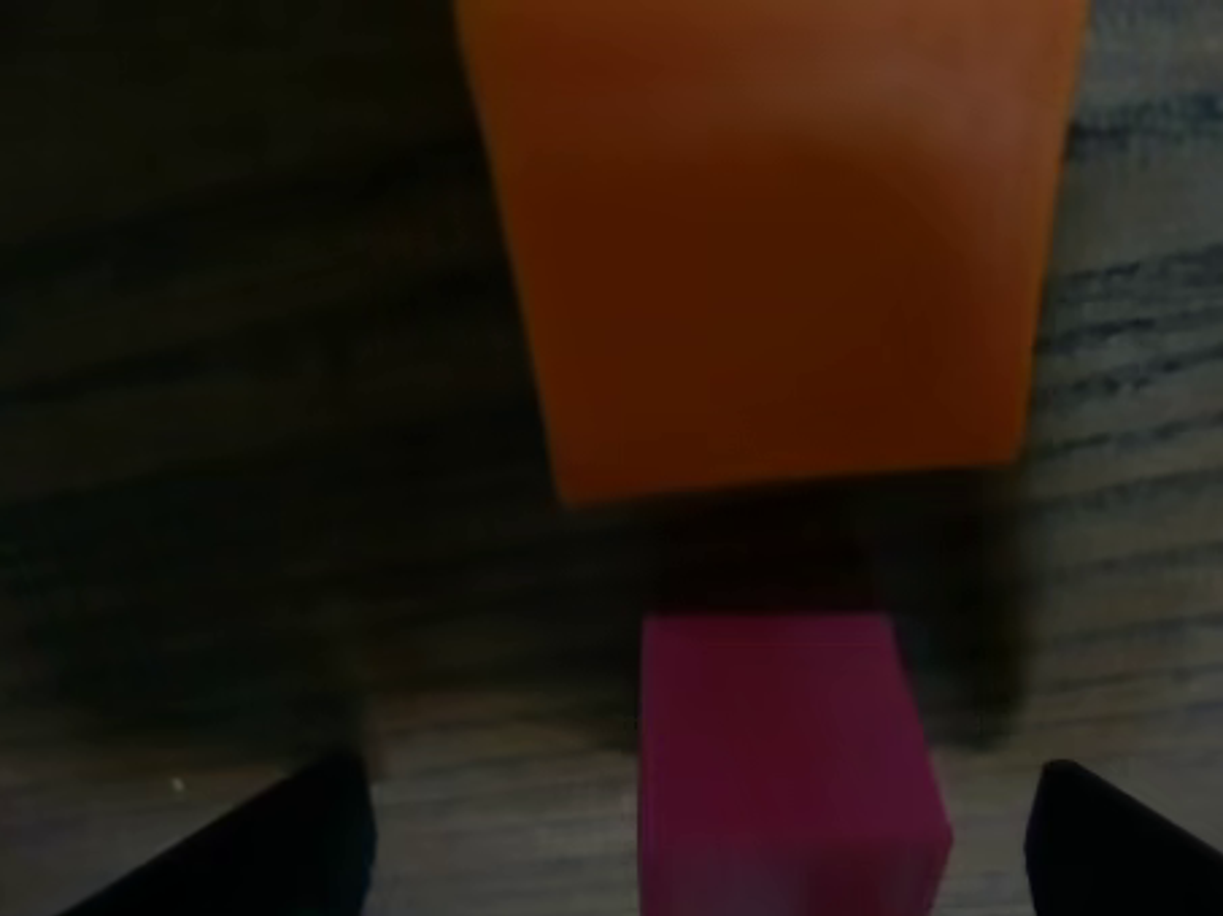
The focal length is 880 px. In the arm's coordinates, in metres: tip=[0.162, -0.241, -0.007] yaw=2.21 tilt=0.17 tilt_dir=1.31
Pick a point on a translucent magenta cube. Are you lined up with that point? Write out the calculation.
Translucent magenta cube: at (786, 771)
Where the gripper would land: (687, 751)
Gap right in the image ≈ 0.008 m
Gap up in the image ≈ 0.023 m (measured parallel to the ground, though from here the point appears below the landing spot)
Image right, in the arm's axes = (cos(yaw), sin(yaw)) = (cos(2.21), sin(2.21)) = (-0.597, 0.803)
Image up, in the arm's axes = (-sin(yaw), cos(yaw)) = (-0.803, -0.597)
Move = gap right × image right + gap up × image up = 0.008 × (-0.597, 0.803) + 0.023 × (-0.803, -0.597) = (-0.023, -0.007) m
New position = tip + move = (0.162, -0.241) + (-0.023, -0.007) = (0.139, -0.248) m
Length of the move = √((-0.023)² + (-0.007)²) = 0.024 m
Lined up (within 0.02 m)? 0.024 ≥ 0.02, so no
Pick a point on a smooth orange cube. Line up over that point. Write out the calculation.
Smooth orange cube: at (776, 244)
Where the gripper would land: (687, 751)
Gap right in the image ≈ 0.005 m
Gap up in the image ≈ 0.070 m
Image right, in the arm's axes = (cos(yaw), sin(yaw)) = (cos(2.21), sin(2.21)) = (-0.597, 0.803)
Image up, in the arm's axes = (-sin(yaw), cos(yaw)) = (-0.803, -0.597)
Move = gap right × image right + gap up × image up = 0.005 × (-0.597, 0.803) + 0.070 × (-0.803, -0.597) = (-0.059, -0.038) m
New position = tip + move = (0.162, -0.241) + (-0.059, -0.038) = (0.103, -0.279) m
Length of the move = √((-0.059)² + (-0.038)²) = 0.070 m
Lined up to begin with (within 0.02 m)? 0.070 ≥ 0.02, so no
